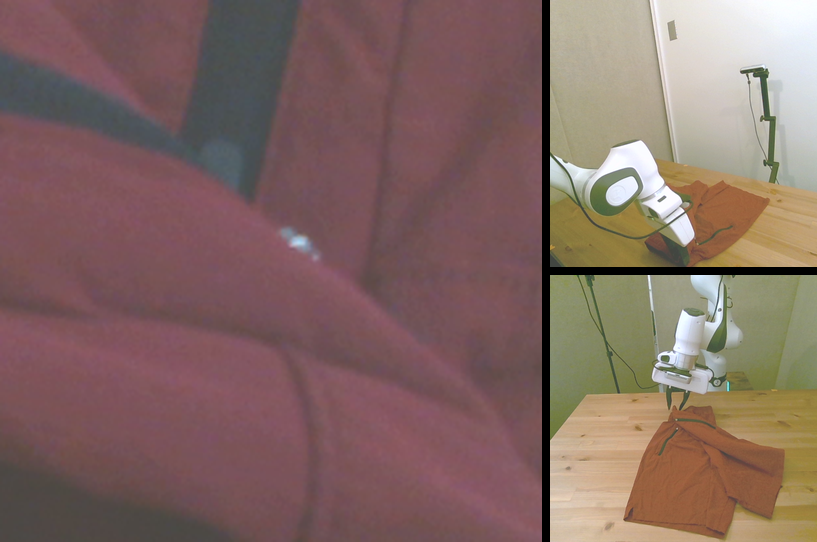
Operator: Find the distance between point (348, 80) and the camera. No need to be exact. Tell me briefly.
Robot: Depth: 181 mm.
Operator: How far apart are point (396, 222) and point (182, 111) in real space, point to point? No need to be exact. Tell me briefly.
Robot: approx 27 mm
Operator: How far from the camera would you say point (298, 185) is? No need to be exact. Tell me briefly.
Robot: 176 mm or so.
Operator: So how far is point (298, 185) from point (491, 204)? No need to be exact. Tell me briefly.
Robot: Approximately 21 mm.
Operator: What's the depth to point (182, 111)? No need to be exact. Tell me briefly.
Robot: Approximately 179 mm.
